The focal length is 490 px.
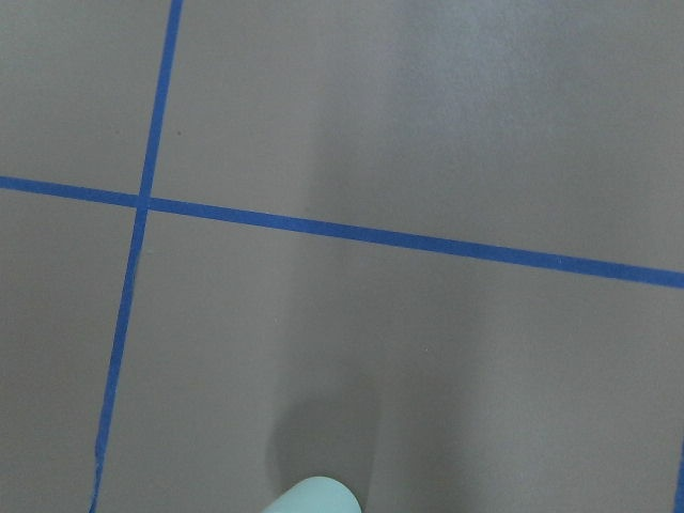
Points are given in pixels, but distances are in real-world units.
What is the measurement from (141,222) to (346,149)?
17.9 cm

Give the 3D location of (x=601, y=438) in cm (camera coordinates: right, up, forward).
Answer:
(17.0, -12.1, 32.3)

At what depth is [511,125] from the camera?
35.8 cm

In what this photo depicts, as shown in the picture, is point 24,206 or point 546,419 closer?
point 546,419

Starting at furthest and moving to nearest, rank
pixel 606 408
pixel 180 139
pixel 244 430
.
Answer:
1. pixel 180 139
2. pixel 244 430
3. pixel 606 408

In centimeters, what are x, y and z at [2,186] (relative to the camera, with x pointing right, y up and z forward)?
(-30.1, 6.1, 43.6)

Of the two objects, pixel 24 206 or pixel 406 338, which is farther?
pixel 24 206

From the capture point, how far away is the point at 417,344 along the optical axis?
1.156 ft

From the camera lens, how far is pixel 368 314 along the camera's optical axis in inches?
14.24

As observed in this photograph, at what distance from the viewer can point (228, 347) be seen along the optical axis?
379 millimetres

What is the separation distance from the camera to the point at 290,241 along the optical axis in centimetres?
38.0

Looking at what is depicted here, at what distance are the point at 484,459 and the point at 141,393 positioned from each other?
0.262 m

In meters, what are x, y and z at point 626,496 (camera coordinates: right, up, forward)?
(0.183, -0.156, 0.316)

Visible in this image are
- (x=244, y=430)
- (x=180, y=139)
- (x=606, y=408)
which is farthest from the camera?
(x=180, y=139)

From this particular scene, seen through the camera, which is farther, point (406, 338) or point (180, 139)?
point (180, 139)

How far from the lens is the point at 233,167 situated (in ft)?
1.300

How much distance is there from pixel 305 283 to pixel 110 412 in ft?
0.615

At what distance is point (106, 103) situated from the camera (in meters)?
0.426

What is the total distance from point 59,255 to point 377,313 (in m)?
0.274

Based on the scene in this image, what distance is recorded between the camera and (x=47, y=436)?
399 millimetres

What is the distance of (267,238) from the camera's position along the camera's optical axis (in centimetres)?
38.3

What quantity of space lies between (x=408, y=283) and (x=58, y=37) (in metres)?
0.384

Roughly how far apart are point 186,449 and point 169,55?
1.060 feet
